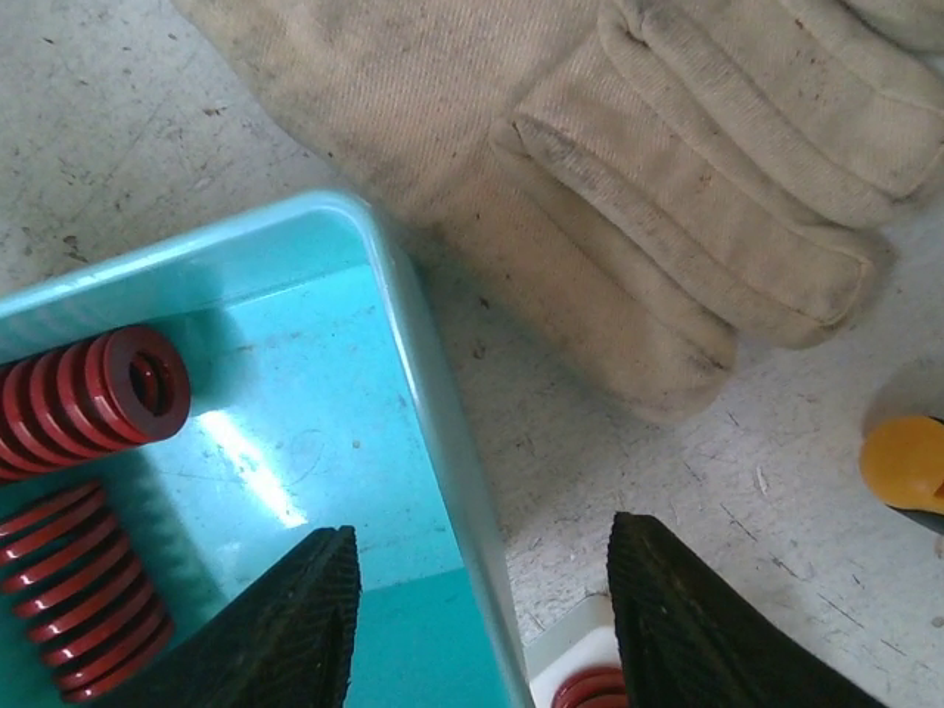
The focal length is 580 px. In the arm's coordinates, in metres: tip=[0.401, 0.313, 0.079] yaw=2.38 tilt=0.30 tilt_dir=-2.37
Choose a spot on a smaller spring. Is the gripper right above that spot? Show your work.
Smaller spring: pixel (598, 686)
Where the gripper would land: (473, 549)
Error right in the image ≈ 0.032 m
Error up in the image ≈ -0.065 m
Image right, in the arm's axes = (cos(yaw), sin(yaw)) = (cos(2.38), sin(2.38)) = (-0.724, 0.690)
Image up, in the arm's axes = (-sin(yaw), cos(yaw)) = (-0.690, -0.724)
Move = error right · image right + error up · image up = 0.032 · (-0.724, 0.690) + (-0.065) · (-0.690, -0.724) = (0.022, 0.069) m
Target = tip + move = (0.401, 0.313) + (0.022, 0.069) = (0.423, 0.382) m
Distance to move = √(0.022² + 0.069²) = 0.072 m
Lined up (within 0.02 m)? 0.072 ≥ 0.02, so no
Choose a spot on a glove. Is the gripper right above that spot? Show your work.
Glove: pixel (834, 111)
Where the gripper would land: (473, 549)
Error right in the image ≈ 0.080 m
Error up in the image ≈ 0.079 m
Image right, in the arm's axes = (cos(yaw), sin(yaw)) = (cos(2.38), sin(2.38)) = (-0.724, 0.690)
Image up, in the arm's axes = (-sin(yaw), cos(yaw)) = (-0.690, -0.724)
Move = error right · image right + error up · image up = 0.080 · (-0.724, 0.690) + 0.079 · (-0.690, -0.724) = (-0.112, -0.002) m
Target = tip + move = (0.401, 0.313) + (-0.112, -0.002) = (0.289, 0.311) m
Distance to move = √((-0.112)² + (-0.002)²) = 0.112 m
Lined up (within 0.02 m)? 0.112 ≥ 0.02, so no
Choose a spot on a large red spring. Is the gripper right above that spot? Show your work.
Large red spring: pixel (77, 581)
Where the gripper would land: (473, 549)
Error right in the image ≈ -0.102 m
Error up in the image ≈ -0.032 m
Image right, in the arm's axes = (cos(yaw), sin(yaw)) = (cos(2.38), sin(2.38)) = (-0.724, 0.690)
Image up, in the arm's axes = (-sin(yaw), cos(yaw)) = (-0.690, -0.724)
Move = error right · image right + error up · image up = -0.102 · (-0.724, 0.690) + (-0.032) · (-0.690, -0.724) = (0.096, -0.047) m
Target = tip + move = (0.401, 0.313) + (0.096, -0.047) = (0.497, 0.266) m
Distance to move = √(0.096² + (-0.047)²) = 0.107 m
Lined up (within 0.02 m)? 0.107 ≥ 0.02, so no
